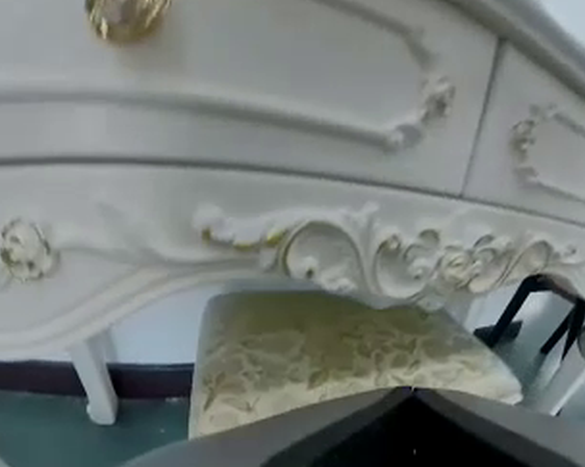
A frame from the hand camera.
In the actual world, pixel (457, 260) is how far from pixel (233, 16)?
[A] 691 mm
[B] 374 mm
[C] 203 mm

C

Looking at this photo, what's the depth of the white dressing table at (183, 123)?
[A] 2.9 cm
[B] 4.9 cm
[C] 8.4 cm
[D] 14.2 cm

D

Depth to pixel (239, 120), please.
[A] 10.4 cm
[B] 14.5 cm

B

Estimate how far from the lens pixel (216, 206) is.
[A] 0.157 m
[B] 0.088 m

A

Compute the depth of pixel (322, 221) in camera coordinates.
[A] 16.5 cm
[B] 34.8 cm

A

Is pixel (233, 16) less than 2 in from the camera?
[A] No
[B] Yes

A

